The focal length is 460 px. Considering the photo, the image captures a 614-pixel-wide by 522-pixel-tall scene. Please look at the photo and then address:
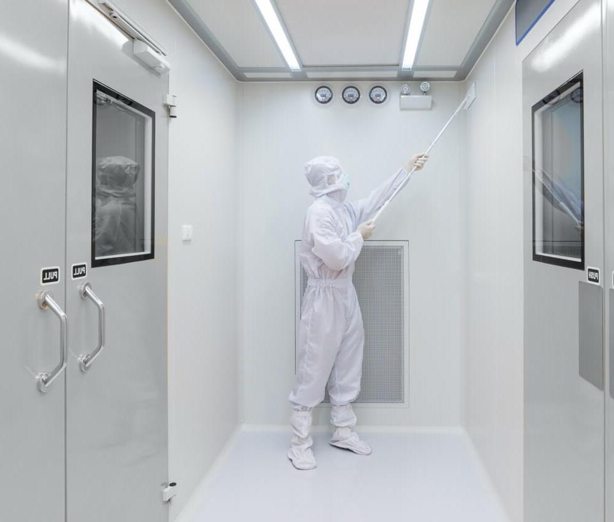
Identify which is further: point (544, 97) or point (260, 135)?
point (260, 135)

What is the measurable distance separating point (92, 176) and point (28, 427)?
2.44 feet

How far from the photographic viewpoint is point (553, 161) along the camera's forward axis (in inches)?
63.6

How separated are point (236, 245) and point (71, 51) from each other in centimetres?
187

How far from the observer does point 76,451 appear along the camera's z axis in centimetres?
136

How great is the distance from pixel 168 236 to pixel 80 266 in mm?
638

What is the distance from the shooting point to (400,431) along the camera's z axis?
3.12 m

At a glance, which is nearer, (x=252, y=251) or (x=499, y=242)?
(x=499, y=242)

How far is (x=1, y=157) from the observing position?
3.48 ft

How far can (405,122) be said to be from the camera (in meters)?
3.11

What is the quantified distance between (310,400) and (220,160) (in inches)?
61.0

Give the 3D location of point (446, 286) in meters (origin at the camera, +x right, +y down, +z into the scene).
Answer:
(0.96, 0.17, 3.12)

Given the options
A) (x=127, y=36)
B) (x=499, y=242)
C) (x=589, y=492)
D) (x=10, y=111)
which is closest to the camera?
(x=10, y=111)

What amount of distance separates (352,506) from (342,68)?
8.24 ft

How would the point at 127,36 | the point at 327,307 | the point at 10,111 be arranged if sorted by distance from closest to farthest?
the point at 10,111 < the point at 127,36 < the point at 327,307

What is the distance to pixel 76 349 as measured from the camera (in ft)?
4.46

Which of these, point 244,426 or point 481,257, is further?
point 244,426

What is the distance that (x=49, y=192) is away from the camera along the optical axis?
124cm

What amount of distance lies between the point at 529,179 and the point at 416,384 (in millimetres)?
1762

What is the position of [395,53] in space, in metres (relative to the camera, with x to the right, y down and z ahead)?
(0.51, -1.21, 2.66)

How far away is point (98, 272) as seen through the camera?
1.48 meters

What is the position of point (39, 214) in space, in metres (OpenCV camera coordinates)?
(-0.70, -0.12, 1.20)

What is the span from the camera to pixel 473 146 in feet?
9.30
